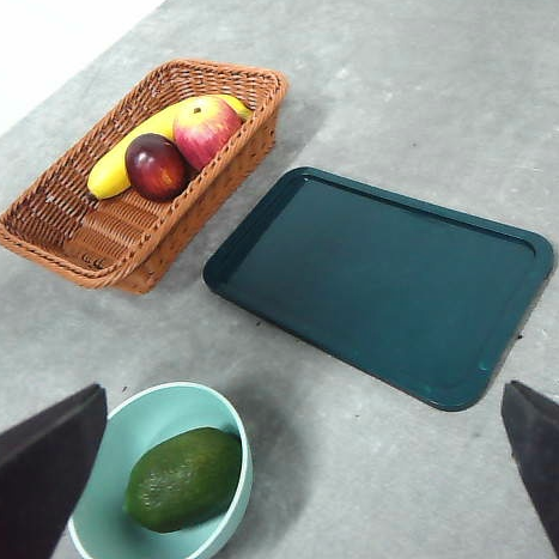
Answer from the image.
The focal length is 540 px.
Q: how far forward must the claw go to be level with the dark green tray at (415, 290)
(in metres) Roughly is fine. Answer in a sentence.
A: For the fingertips to be even with the dark green tray at (415, 290), the arm must advance 0.29 m.
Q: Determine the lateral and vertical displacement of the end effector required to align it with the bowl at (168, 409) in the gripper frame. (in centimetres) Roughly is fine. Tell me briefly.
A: Go 10 cm to the left and 16 cm down.
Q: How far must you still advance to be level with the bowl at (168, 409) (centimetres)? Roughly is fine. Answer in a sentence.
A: Depth-wise, along the approach, the bowl at (168, 409) lies in front of the fingers by 21 cm.
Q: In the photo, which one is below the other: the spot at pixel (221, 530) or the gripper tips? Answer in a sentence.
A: In the photo, the spot at pixel (221, 530) is below the gripper tips.
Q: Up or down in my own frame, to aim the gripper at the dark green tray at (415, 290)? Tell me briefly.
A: Go down.
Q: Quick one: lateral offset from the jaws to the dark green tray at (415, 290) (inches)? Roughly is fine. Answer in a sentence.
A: The side offset from the fingertips to the dark green tray at (415, 290) works out to 3 in to the right.
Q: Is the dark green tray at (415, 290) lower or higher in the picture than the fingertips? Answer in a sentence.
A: In the picture, the dark green tray at (415, 290) appears higher than the fingertips.
